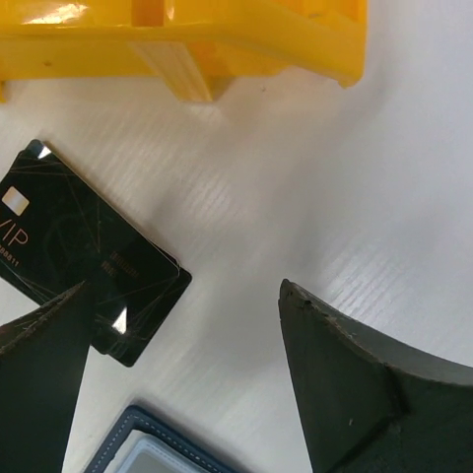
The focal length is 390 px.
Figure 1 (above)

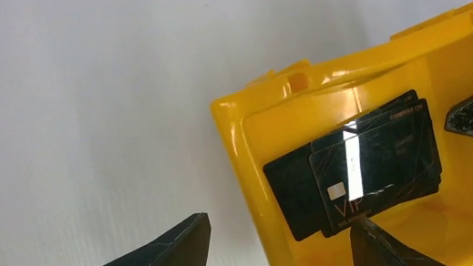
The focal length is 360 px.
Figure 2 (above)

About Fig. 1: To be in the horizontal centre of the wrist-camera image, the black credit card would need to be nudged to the right.
